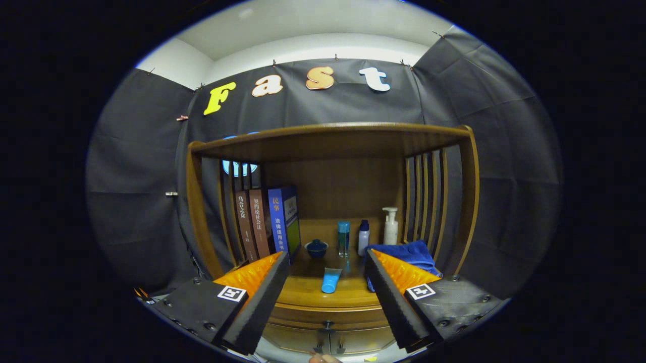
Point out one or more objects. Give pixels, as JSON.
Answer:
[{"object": "cabinet", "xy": [333, 146]}, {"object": "blue tube", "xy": [330, 280]}, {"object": "drawer", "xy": [328, 322]}, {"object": "pale ceiling", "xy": [323, 30]}, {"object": "worktop", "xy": [308, 295]}]

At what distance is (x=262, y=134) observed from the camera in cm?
24.6

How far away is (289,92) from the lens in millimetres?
942

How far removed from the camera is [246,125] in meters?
0.976

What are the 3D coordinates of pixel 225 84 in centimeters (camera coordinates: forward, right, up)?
(98.7, -92.1, 107.3)

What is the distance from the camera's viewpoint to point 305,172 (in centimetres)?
57.5

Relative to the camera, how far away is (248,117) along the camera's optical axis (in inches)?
38.40

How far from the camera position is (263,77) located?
0.961 metres

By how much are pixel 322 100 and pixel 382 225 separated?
903 mm

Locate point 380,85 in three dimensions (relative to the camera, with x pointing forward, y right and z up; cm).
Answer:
(86.5, 35.7, 78.6)

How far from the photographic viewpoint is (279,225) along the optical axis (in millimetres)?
407

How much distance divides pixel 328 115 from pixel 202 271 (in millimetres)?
1822

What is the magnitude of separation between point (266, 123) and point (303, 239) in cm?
85.8

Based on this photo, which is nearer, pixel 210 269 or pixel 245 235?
pixel 210 269

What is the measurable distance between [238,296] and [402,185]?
0.585 meters

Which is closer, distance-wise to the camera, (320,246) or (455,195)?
(320,246)

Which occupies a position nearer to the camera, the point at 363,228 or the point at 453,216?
the point at 363,228

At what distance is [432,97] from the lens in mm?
771
